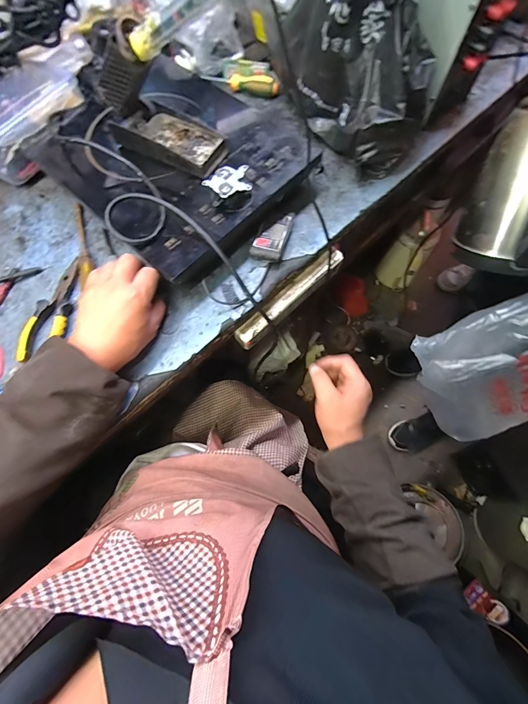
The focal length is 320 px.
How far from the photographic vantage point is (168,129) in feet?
1.591

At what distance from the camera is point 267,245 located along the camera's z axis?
1.502 feet

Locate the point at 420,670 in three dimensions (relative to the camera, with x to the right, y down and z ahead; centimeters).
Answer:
(8.2, 16.7, 16.6)

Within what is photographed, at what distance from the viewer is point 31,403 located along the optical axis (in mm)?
320

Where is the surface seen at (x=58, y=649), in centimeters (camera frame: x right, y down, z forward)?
(-12.2, 17.7, 18.8)

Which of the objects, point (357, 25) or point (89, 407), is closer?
point (89, 407)

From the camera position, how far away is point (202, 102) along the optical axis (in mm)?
668

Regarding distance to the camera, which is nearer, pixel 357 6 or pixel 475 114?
pixel 357 6

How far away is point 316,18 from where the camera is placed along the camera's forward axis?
17.47 inches

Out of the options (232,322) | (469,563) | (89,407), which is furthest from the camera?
(469,563)

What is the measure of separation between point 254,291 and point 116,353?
20.0 centimetres

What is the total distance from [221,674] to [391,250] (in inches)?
52.41

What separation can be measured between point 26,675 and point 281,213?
53.0 cm

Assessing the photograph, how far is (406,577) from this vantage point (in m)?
0.340

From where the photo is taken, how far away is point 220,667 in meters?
0.158

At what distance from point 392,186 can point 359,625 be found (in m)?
0.563

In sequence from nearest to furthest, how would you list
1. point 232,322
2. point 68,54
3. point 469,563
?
1. point 232,322
2. point 68,54
3. point 469,563

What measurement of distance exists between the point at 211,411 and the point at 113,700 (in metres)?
0.529

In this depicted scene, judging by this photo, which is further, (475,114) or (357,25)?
(475,114)

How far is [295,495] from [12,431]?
1.097 feet

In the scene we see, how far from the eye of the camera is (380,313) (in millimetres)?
1334

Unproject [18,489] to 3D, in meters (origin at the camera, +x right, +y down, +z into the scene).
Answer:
(-0.239, 0.134, 0.308)

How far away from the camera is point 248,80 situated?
0.598 metres
